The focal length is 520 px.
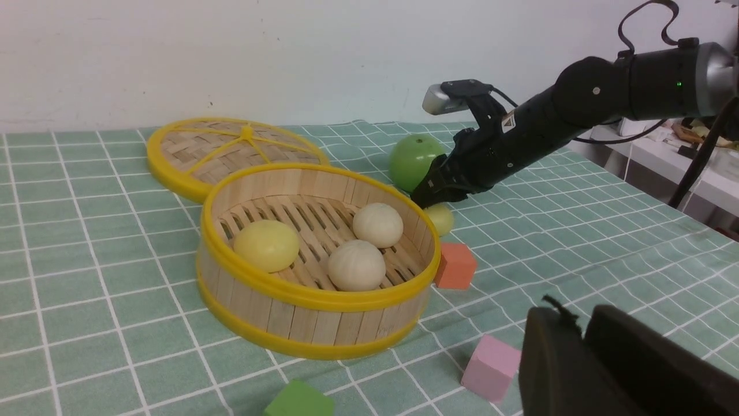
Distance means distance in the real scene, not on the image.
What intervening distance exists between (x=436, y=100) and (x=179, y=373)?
35.0cm

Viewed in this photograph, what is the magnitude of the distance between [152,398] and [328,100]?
607mm

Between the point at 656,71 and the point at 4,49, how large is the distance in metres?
0.659

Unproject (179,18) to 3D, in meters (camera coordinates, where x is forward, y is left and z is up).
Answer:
(0.664, 0.244, 0.248)

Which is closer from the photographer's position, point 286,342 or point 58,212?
point 286,342

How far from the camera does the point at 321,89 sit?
84.7 cm

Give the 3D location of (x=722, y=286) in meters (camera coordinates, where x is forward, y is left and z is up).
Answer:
(0.707, -0.473, -0.097)

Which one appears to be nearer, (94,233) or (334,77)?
(94,233)

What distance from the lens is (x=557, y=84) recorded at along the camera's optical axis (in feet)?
1.597

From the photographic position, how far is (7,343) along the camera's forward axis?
0.364m

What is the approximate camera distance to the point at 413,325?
1.536 ft

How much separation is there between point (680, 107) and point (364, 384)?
344 millimetres

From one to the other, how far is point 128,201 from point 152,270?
11.9 cm

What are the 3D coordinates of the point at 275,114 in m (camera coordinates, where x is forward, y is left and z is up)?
(0.822, 0.152, 0.158)

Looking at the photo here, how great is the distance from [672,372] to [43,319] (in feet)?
1.394

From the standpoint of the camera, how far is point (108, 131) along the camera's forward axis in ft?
2.206

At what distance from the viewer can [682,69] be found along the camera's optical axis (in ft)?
1.391

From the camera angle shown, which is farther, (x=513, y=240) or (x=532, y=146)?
(x=513, y=240)

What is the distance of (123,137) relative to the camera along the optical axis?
0.670 m

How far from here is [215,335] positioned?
0.417m

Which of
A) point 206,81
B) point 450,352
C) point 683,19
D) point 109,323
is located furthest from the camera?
point 683,19

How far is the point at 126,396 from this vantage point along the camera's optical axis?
1.158ft

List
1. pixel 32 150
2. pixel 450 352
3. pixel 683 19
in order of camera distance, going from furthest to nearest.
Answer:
1. pixel 683 19
2. pixel 32 150
3. pixel 450 352
